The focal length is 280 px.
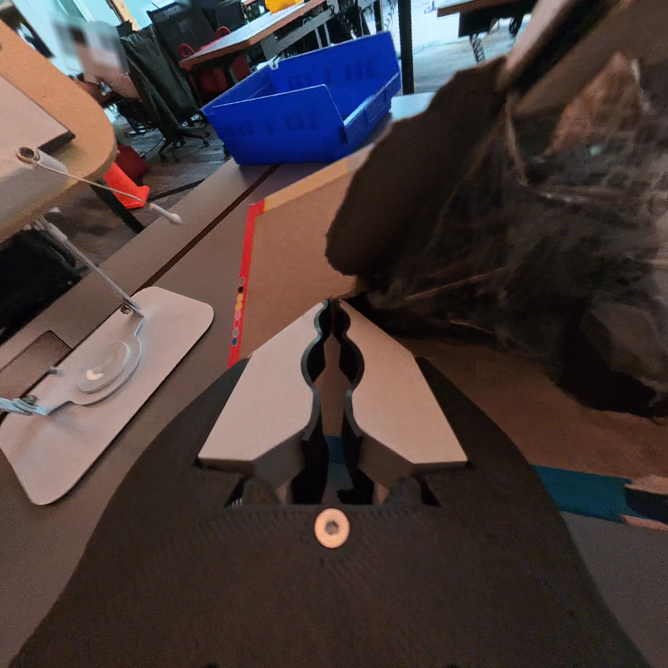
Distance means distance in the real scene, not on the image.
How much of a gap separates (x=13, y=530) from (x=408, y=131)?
0.392 meters

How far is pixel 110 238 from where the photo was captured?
8.198ft

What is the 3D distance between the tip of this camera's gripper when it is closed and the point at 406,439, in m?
0.095

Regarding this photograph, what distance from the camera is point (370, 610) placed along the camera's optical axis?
0.041 m

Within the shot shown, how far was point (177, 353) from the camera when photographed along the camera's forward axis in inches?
11.63

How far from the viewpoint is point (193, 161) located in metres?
3.098

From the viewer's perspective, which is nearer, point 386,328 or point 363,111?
point 386,328

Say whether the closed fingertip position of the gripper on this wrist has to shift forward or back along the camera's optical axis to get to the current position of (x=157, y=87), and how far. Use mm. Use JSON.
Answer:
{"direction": "forward", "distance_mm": 2658}

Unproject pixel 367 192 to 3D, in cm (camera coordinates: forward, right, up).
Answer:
(9.4, 1.1, 4.7)

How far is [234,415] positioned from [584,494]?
12.1cm

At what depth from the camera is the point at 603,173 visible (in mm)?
65

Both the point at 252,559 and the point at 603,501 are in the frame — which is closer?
the point at 252,559

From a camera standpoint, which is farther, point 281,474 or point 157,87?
point 157,87

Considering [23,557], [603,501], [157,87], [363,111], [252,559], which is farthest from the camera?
[157,87]

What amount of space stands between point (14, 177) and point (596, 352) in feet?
1.065

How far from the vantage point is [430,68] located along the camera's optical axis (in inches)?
106.04

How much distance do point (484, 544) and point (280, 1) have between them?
3.344 meters

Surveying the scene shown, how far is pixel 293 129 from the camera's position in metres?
0.447

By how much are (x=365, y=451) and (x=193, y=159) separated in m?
3.994

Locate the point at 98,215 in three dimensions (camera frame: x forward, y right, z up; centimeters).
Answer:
(297.5, -249.5, 125.4)

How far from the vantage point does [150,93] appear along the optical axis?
2.698 m

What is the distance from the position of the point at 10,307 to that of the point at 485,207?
151.8cm

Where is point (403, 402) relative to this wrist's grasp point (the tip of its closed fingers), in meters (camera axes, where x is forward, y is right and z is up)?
(-0.073, 0.019, -0.035)

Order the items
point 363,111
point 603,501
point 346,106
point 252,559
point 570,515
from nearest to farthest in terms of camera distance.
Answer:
point 252,559 → point 603,501 → point 570,515 → point 363,111 → point 346,106

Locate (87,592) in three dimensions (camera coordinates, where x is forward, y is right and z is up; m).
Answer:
(0.045, -0.040, -0.042)

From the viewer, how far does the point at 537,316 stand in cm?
9.2

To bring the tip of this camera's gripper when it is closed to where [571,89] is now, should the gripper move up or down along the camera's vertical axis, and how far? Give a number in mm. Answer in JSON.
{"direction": "up", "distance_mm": 36}
